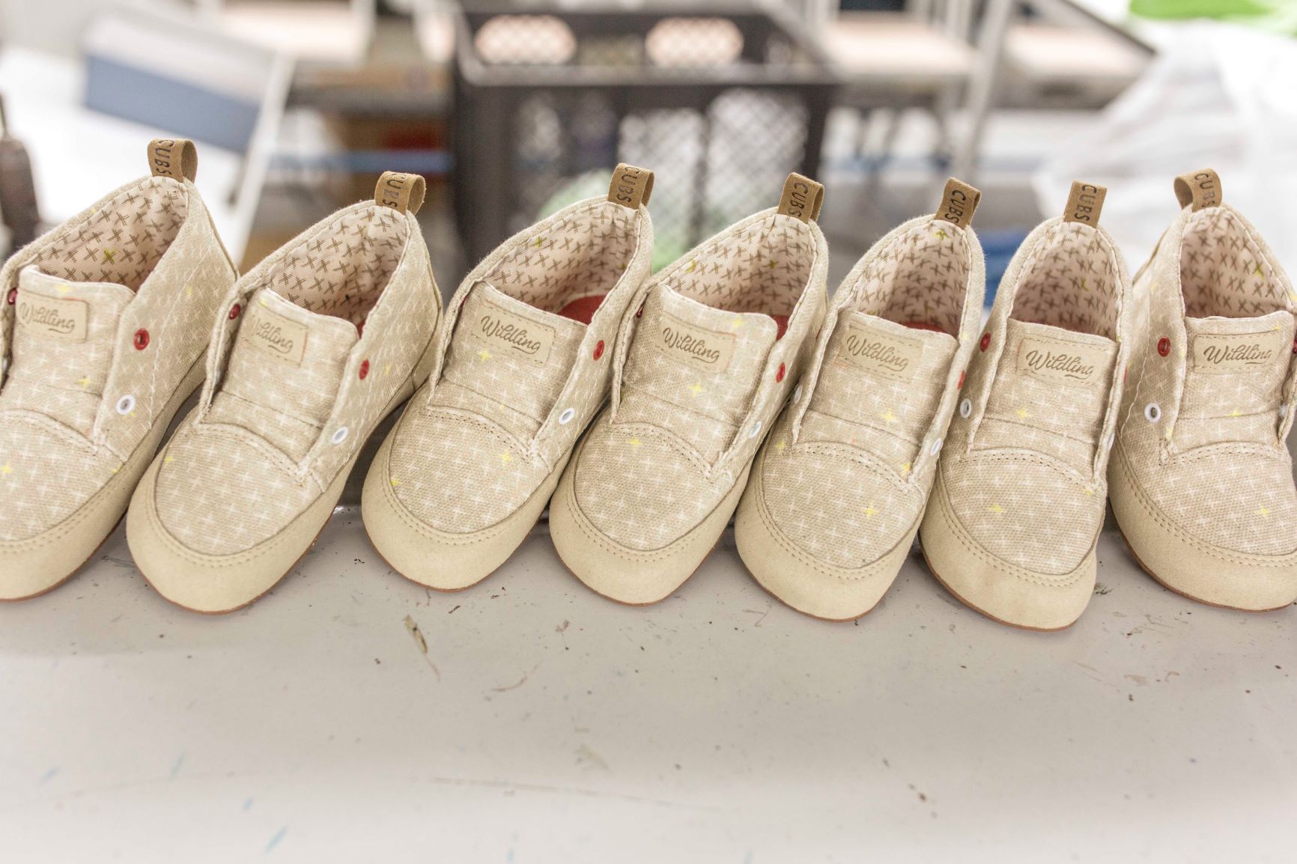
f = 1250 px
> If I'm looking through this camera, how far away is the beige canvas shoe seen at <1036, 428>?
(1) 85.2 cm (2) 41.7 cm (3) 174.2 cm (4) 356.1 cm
(2) 41.7 cm
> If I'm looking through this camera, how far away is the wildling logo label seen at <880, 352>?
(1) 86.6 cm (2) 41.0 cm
(2) 41.0 cm
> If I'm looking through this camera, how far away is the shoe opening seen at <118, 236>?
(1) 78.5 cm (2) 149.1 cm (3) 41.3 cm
(3) 41.3 cm
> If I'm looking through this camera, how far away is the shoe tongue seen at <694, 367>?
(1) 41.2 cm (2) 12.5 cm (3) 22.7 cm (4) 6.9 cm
(1) 41.2 cm
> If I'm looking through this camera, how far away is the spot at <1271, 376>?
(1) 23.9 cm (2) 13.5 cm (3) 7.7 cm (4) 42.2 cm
(4) 42.2 cm
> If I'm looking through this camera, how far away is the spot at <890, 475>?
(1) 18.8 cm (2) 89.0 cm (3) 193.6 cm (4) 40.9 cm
(4) 40.9 cm
